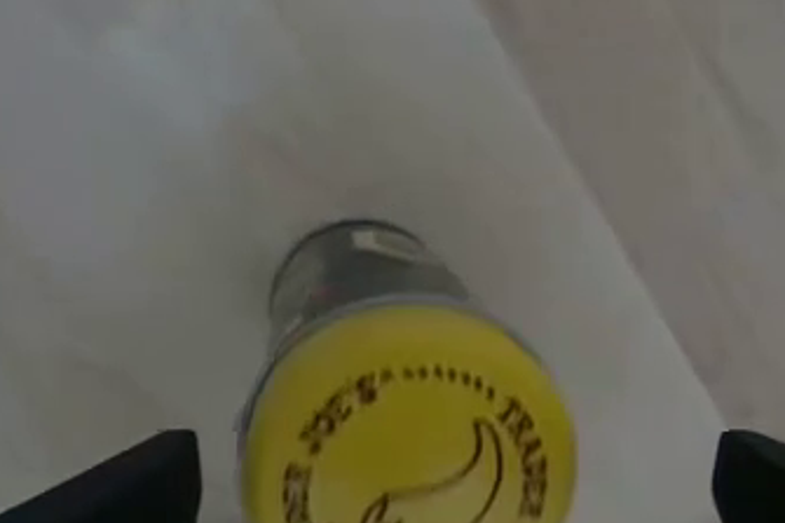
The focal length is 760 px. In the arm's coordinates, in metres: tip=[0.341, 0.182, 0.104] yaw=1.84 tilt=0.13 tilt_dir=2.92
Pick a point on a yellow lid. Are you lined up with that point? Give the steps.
Yellow lid: at (408, 463)
Spot straight below the gripper: (475, 459)
Offset right in the picture ≈ -0.010 m
Offset up in the picture ≈ 0.002 m
Picture right, in the arm's axes = (cos(yaw), sin(yaw)) = (cos(1.84), sin(1.84)) = (-0.266, 0.964)
Picture up, in the arm's axes = (-sin(yaw), cos(yaw)) = (-0.964, -0.266)
Move = offset right × picture right + offset up × picture up = -0.010 × (-0.266, 0.964) + 0.002 × (-0.964, -0.266) = (0.001, -0.010) m
New position = tip + move = (0.341, 0.182) + (0.001, -0.010) = (0.342, 0.172) m
Distance to move = √(0.001² + (-0.010)²) = 0.010 m
Lined up (within 0.02 m)? 0.010 < 0.02, so yes
